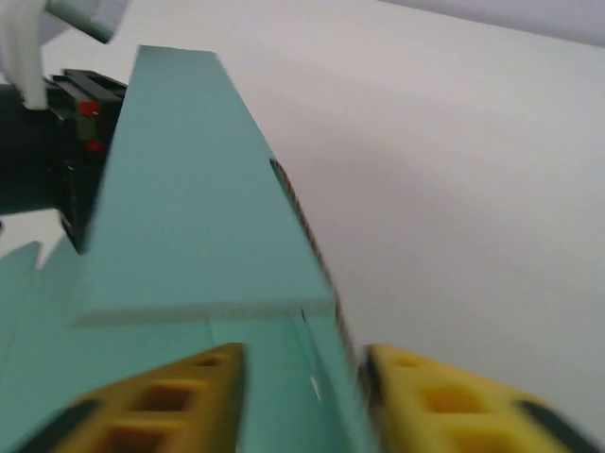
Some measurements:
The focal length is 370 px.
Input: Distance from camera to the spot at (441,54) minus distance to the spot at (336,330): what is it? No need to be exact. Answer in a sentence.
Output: It's 16 centimetres deeper.
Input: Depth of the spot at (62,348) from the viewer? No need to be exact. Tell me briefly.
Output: Somewhere near 26 centimetres.
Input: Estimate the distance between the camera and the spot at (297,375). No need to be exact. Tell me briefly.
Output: Maybe 25 centimetres.
